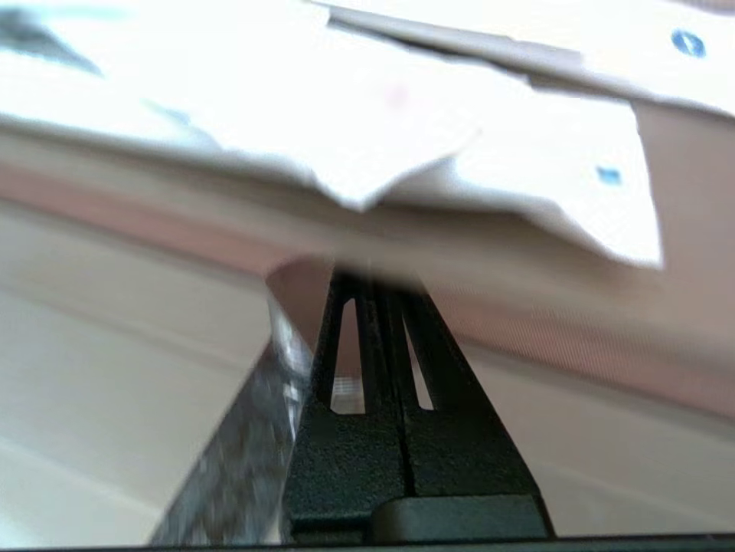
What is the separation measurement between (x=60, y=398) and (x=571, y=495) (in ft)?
1.086

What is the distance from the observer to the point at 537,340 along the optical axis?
0.841 ft

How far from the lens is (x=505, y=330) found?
0.259 metres

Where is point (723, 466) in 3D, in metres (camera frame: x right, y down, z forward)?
(0.182, 0.098, 0.259)

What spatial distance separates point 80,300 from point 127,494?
0.152m

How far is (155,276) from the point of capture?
0.319 metres

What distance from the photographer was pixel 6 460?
0.287 meters

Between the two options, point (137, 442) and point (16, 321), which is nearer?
point (137, 442)

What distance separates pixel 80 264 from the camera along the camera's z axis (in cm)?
33.6

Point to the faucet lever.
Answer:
(243, 445)

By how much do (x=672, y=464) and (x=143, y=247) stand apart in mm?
332

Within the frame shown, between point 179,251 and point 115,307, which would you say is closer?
point 179,251

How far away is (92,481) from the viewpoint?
282mm

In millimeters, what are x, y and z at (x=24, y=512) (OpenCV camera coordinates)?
(-228, 157, 308)

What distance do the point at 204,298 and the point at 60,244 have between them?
0.374 ft

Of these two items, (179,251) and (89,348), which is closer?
(179,251)

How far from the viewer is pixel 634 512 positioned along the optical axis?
0.290m

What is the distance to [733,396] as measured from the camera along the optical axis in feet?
0.781
